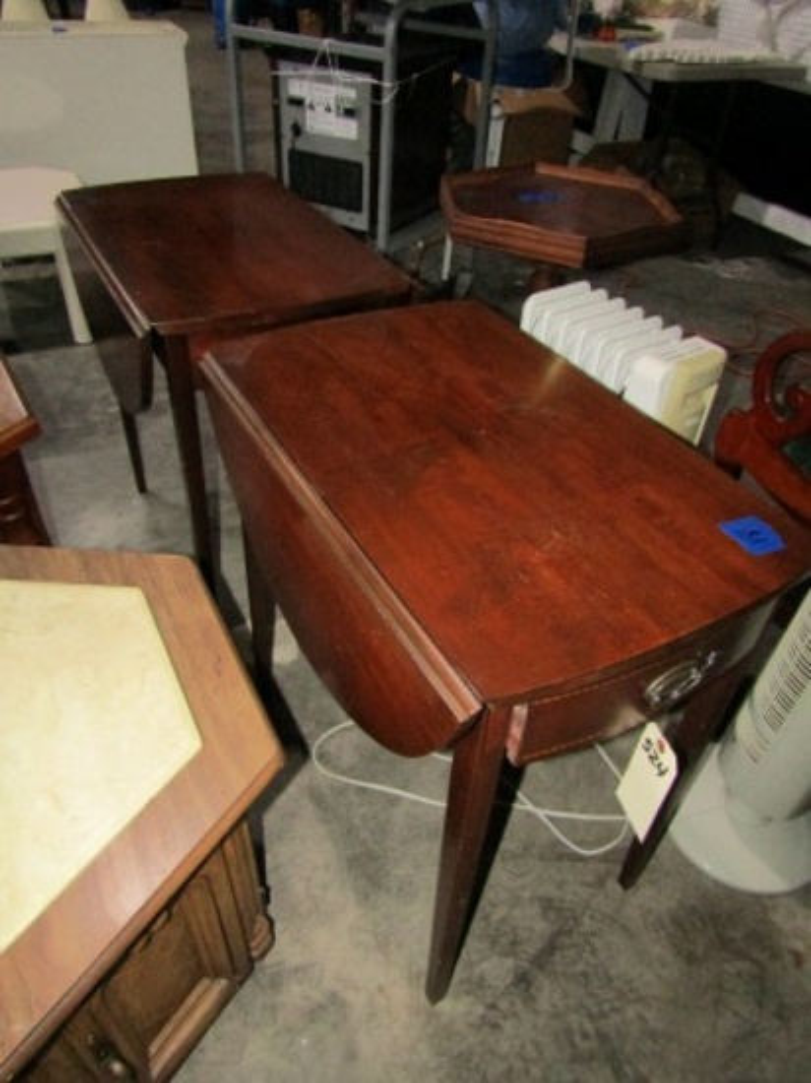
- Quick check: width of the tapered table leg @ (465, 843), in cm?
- 4.2 cm
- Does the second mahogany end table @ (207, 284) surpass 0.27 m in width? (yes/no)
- yes
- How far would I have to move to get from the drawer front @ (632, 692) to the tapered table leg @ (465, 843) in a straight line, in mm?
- 268 mm
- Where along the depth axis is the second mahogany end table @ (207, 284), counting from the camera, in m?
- 1.470 m
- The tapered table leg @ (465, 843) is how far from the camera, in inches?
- 42.3 in
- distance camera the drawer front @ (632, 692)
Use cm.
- 100.7 cm
